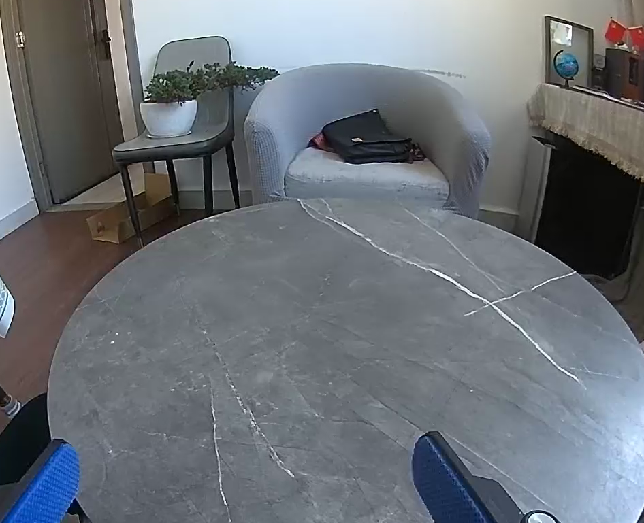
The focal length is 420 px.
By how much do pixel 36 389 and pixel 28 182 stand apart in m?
1.703

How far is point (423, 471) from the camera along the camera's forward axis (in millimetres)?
101

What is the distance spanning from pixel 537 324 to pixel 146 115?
151.2 cm

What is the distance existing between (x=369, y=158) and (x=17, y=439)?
1202mm

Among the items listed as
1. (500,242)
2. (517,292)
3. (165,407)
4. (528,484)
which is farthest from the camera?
(500,242)

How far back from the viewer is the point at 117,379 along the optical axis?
0.776 ft

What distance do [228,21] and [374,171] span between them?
38.47 inches

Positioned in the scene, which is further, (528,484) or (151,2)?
(151,2)

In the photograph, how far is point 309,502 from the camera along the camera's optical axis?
0.172 metres

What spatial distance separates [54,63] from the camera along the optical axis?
6.500 feet

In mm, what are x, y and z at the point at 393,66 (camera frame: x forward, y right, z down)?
(1564, 318, -797)

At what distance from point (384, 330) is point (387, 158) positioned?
3.638 ft

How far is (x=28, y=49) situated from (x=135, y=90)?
35.65 inches

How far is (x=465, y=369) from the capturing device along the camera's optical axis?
25.8cm

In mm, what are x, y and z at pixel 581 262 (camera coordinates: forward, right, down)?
(1481, 1076, -33)

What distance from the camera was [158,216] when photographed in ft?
5.904

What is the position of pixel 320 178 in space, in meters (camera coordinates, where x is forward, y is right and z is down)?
(1.187, 0.002, -0.238)

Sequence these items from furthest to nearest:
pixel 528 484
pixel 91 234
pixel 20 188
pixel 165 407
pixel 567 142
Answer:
pixel 20 188 → pixel 91 234 → pixel 567 142 → pixel 165 407 → pixel 528 484

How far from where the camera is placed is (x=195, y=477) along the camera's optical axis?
0.179m

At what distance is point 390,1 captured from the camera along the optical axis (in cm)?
144.0

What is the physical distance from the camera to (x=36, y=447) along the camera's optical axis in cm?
48.8

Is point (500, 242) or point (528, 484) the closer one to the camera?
point (528, 484)

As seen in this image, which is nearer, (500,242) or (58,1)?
(500,242)
